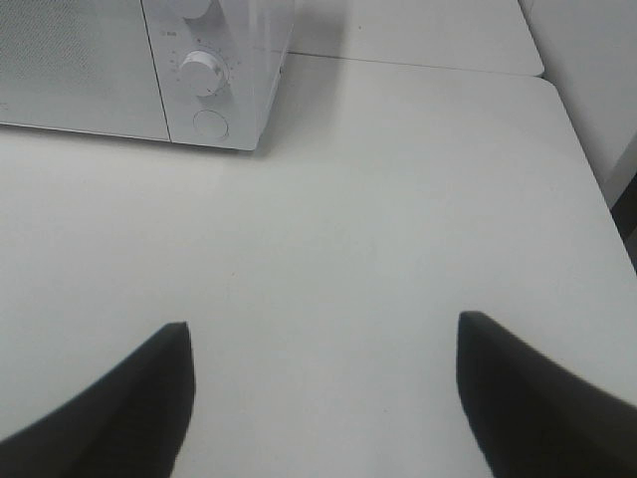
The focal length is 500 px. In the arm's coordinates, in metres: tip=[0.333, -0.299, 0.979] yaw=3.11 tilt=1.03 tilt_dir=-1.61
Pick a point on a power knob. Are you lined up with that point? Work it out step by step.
Power knob: at (202, 70)
Spot straight below the gripper: below the image
Offset right in the image ≈ -0.095 m
Offset up in the image ≈ 0.333 m
Image right, in the arm's axes = (cos(yaw), sin(yaw)) = (cos(3.11), sin(3.11)) = (-1.000, 0.032)
Image up, in the arm's axes = (-sin(yaw), cos(yaw)) = (-0.032, -1.000)
Move = offset right × image right + offset up × image up = -0.095 × (-1.000, 0.032) + 0.333 × (-0.032, -1.000) = (0.084, -0.336) m
New position = tip + move = (0.333, -0.299) + (0.084, -0.336) = (0.417, -0.635) m
Distance to move = √(0.084² + (-0.336)²) = 0.346 m
Lined up (within 0.02 m)? 0.346 ≥ 0.02, so no
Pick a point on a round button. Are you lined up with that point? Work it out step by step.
Round button: at (211, 124)
Spot straight below the gripper: below the image
Offset right in the image ≈ -0.098 m
Offset up in the image ≈ 0.346 m
Image right, in the arm's axes = (cos(yaw), sin(yaw)) = (cos(3.11), sin(3.11)) = (-1.000, 0.032)
Image up, in the arm's axes = (-sin(yaw), cos(yaw)) = (-0.032, -1.000)
Move = offset right × image right + offset up × image up = -0.098 × (-1.000, 0.032) + 0.346 × (-0.032, -1.000) = (0.087, -0.349) m
New position = tip + move = (0.333, -0.299) + (0.087, -0.349) = (0.420, -0.648) m
Distance to move = √(0.087² + (-0.349)²) = 0.360 m
Lined up (within 0.02 m)? 0.360 ≥ 0.02, so no
